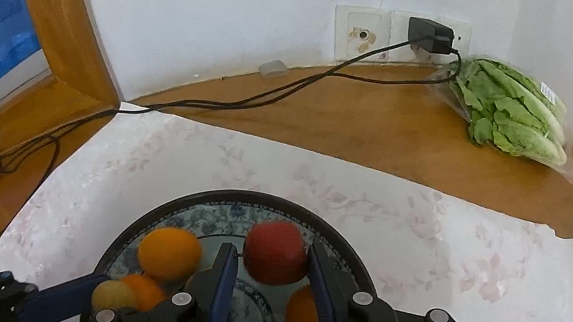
Q1. If the small yellow-green fruit @ <113, 296> tows the red apple @ <276, 252> behind it, which way is the pair heading in the image, right or left?
A1. left

Q2. A robot ignoring depth compares the image sizes of the red apple @ <276, 252> and the charger @ <429, 35>. Would it overestimate or underestimate the true size of the red apple @ <276, 252> relative to the charger @ <429, 35>?
A2. overestimate

Q3. To tow the small yellow-green fruit @ <113, 296> farther from the charger @ <429, 35>, which way should the robot drag it, left or right?
A3. left

Q4. To slip past the charger @ <429, 35> without contact, should the gripper travel along the right or left part of the frame?
A4. left

